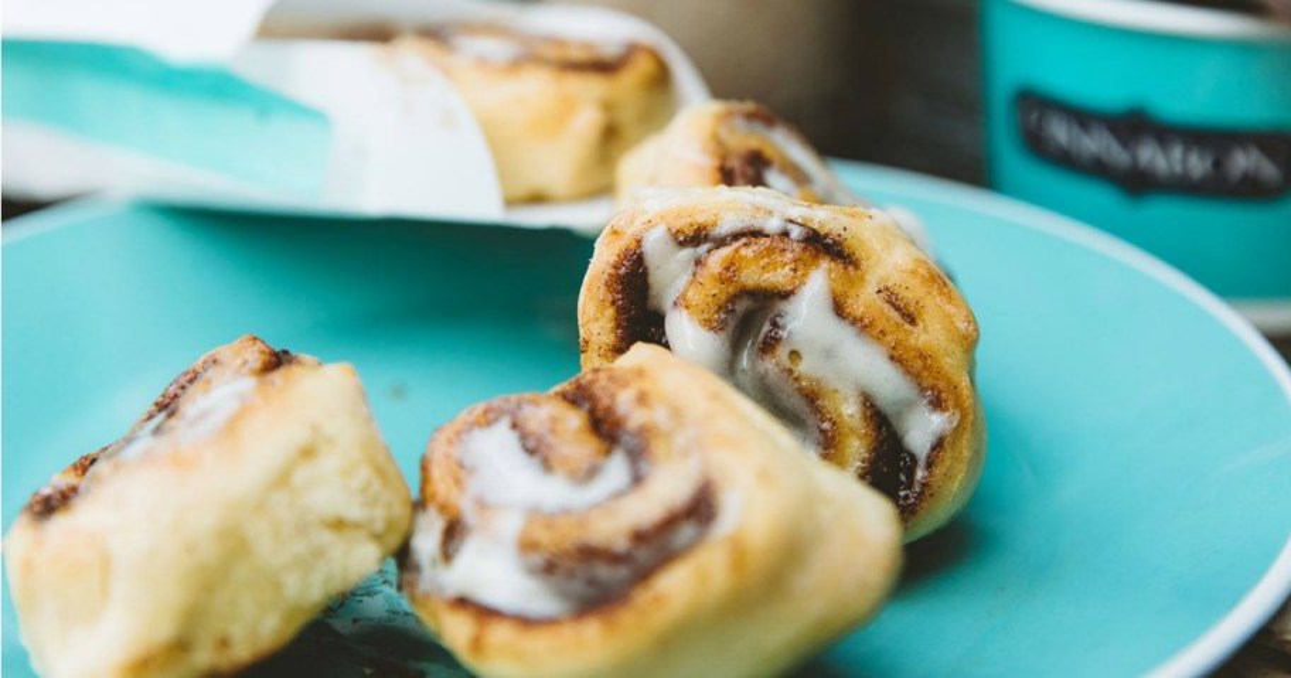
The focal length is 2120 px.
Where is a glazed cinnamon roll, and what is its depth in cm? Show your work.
Location: (803, 330)
Opposite edges: (616, 220), (981, 435)
Size in pixels = √((981 − 616)² + (435 − 220)²) = 424 px
Real size ≈ 4.9 cm
Depth = focal length × real size / size in pixels = 2120 × 4.9 / 424 = 24.5 cm
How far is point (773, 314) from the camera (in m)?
0.246
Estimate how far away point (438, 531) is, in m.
0.219
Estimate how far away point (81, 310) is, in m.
0.319
